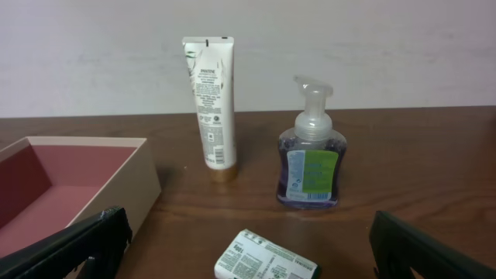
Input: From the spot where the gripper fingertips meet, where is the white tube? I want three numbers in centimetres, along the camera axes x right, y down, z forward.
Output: -4.8, -14.5, 21.8
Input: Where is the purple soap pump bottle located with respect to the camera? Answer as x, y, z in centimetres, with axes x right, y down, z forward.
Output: 7.5, 0.7, 28.3
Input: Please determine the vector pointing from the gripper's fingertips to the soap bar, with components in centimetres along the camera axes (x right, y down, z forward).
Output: 0.8, 8.2, 14.8
